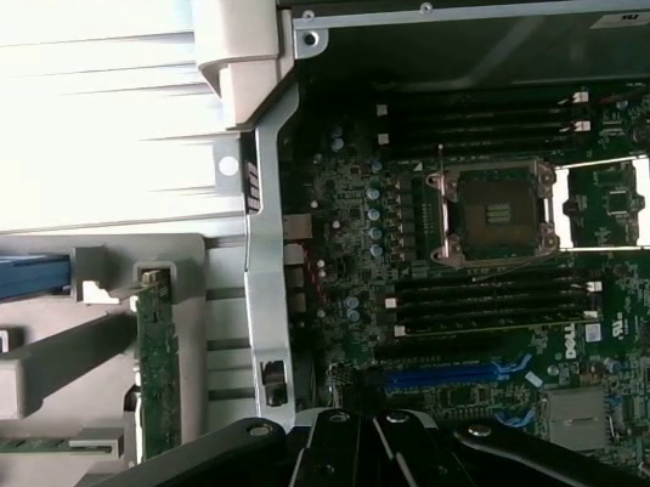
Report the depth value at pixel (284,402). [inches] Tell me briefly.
The depth is 8 inches.
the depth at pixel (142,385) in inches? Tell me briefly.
About 11 inches from the camera.
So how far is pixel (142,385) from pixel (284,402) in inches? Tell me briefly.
Approximately 5 inches.
